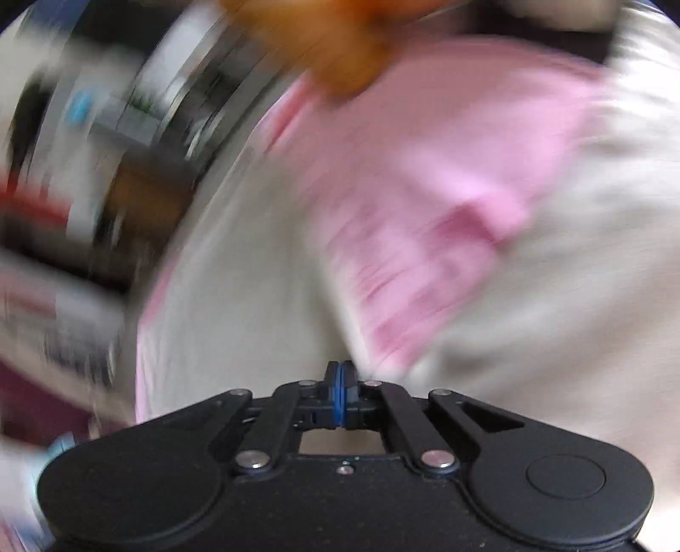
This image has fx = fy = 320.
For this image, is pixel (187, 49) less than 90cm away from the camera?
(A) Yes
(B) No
B
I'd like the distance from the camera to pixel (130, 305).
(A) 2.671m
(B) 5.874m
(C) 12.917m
A
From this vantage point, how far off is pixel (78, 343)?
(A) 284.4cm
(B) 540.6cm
A
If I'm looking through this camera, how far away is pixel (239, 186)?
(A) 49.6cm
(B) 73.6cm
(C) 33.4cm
C
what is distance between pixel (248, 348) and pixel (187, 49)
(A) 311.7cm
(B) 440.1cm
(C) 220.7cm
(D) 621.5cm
C
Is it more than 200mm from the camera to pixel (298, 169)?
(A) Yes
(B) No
A
